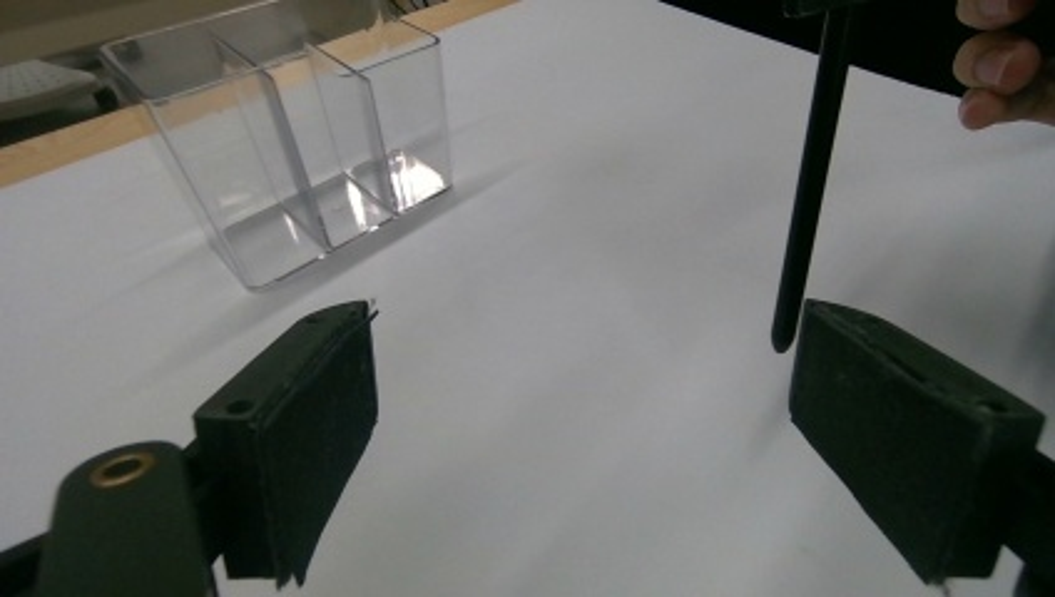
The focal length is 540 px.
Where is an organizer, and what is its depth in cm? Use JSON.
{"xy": [287, 88], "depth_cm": 21.5}
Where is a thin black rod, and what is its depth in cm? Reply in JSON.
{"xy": [837, 38], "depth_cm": 12.9}
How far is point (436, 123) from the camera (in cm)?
28.3
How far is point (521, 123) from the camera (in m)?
0.371
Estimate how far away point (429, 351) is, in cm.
24.0
